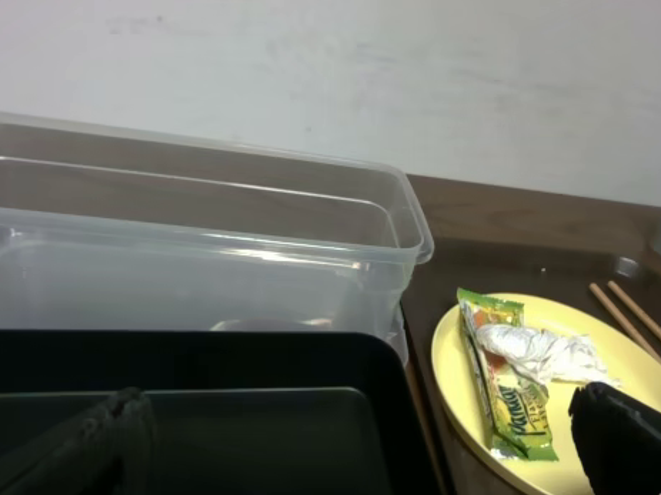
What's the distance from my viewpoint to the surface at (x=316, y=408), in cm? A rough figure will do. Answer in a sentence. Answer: The surface at (x=316, y=408) has a depth from the camera of 28 cm.
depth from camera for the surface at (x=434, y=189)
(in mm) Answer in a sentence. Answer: From the lens, the surface at (x=434, y=189) is about 585 mm away.
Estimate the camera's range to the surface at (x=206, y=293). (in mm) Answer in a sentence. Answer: The z-distance from the camera to the surface at (x=206, y=293) is 270 mm.
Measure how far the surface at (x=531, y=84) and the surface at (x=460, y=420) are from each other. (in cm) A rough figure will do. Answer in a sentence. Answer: In the real scene, the surface at (x=531, y=84) and the surface at (x=460, y=420) are separated by 45 cm, point to point.
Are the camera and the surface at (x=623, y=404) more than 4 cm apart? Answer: Yes.
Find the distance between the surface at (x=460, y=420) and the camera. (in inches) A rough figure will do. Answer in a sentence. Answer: Measured from the camera, the surface at (x=460, y=420) is 11 in away.
